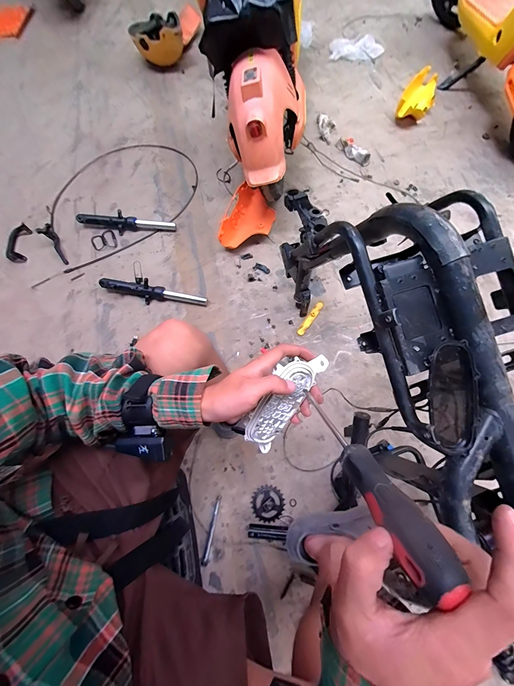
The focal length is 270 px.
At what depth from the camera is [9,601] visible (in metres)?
0.253

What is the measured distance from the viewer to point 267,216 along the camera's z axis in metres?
1.018

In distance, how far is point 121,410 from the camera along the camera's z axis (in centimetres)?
31.4

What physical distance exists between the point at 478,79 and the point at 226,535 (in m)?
2.291

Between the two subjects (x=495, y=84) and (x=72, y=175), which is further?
(x=495, y=84)

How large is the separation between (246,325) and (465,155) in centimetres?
130.5

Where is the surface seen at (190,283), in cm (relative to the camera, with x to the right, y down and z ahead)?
(-23.3, -20.9, 93.5)

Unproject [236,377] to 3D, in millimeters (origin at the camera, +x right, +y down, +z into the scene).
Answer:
(-24, 39, 305)

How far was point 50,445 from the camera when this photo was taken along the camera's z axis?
34.9 cm

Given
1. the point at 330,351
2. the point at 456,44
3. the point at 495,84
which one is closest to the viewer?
the point at 330,351

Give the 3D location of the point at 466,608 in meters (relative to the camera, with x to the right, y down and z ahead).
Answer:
(0.110, 0.139, 0.141)

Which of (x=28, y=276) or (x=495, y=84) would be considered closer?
(x=28, y=276)

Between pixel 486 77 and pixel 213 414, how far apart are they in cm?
215.9

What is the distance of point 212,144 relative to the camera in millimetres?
1137

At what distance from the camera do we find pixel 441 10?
5.221ft

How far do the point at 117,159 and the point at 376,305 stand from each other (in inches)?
46.55

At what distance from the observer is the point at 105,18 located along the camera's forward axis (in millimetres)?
1249

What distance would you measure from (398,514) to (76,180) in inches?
51.21

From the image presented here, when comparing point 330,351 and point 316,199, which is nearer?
point 330,351

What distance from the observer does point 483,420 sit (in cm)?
32.3

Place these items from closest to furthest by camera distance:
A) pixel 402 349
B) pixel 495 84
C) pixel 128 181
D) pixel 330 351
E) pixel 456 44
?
pixel 402 349
pixel 330 351
pixel 128 181
pixel 495 84
pixel 456 44

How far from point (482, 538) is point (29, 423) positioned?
1.883 feet

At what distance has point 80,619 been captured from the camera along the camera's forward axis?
28.7 centimetres
